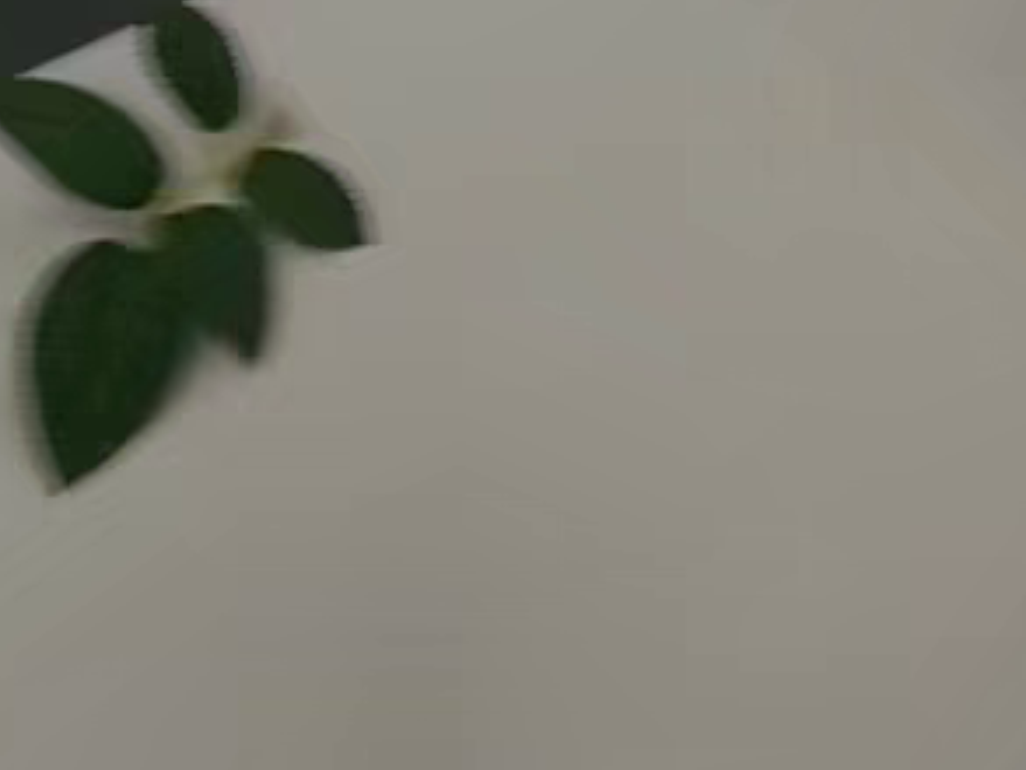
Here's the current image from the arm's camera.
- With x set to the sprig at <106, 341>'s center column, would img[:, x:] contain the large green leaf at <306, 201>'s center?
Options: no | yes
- yes
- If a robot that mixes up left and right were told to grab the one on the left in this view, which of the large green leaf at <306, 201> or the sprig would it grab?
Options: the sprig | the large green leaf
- the large green leaf
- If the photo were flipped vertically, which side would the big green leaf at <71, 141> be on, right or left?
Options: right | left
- left
